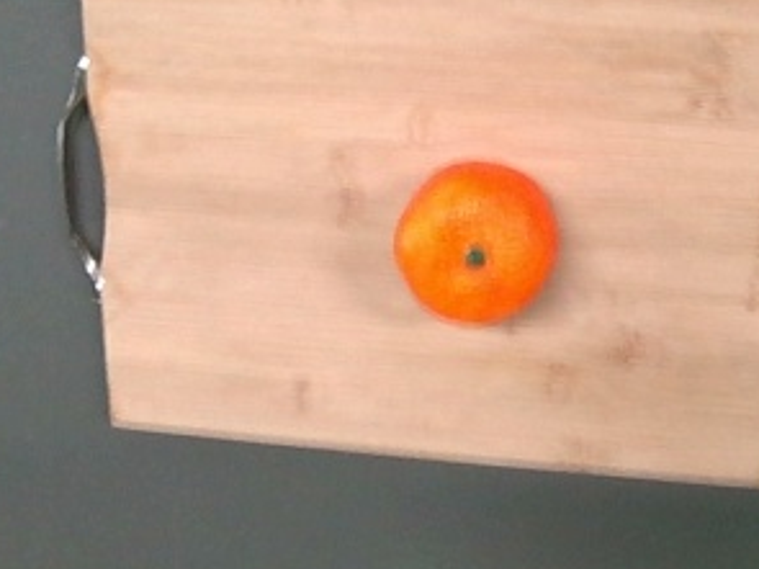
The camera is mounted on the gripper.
If you could just squeeze the orange seen at (474, 245) through an opening, would the wooden board seen at (292, 70) make it through that same opening? No
With only a small cloth at hand, which would be easier to cover completely, the wooden board seen at (292, 70) or the orange seen at (474, 245)? The orange
